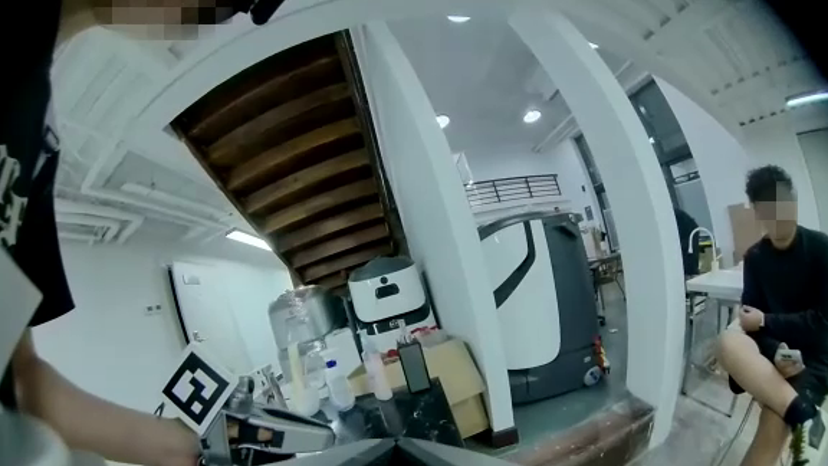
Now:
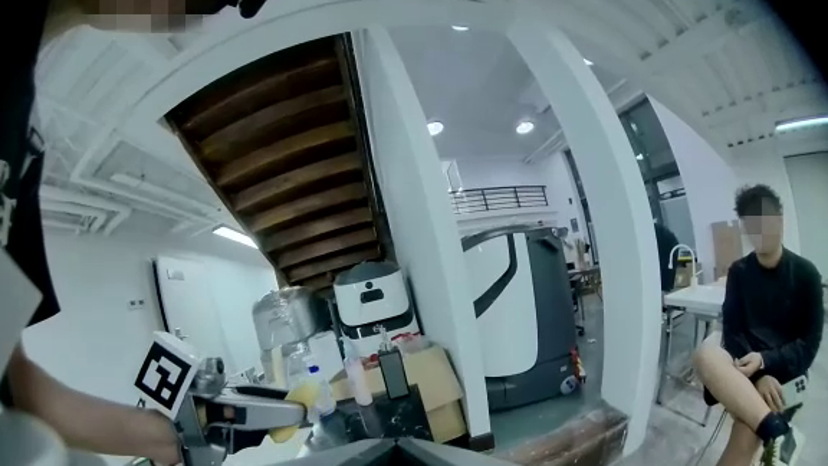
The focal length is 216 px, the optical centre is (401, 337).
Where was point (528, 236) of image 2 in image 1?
[545, 223]
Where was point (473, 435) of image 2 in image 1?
[496, 429]
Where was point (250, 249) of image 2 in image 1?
[264, 251]
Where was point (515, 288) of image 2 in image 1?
[534, 276]
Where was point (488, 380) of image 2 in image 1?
[510, 373]
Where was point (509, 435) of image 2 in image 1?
[534, 428]
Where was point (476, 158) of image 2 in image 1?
[485, 150]
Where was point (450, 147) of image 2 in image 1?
[458, 140]
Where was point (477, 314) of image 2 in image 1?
[498, 304]
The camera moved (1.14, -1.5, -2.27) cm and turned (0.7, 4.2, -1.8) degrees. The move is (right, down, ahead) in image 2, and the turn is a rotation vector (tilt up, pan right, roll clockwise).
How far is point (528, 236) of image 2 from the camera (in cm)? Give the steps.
In image 1: (545, 223)
Lens distortion: too large to triangulate
Depth ≈ 102.6 cm
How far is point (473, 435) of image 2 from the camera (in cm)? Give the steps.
In image 1: (496, 429)
Lens distortion: too large to triangulate
Depth ≈ 93.6 cm
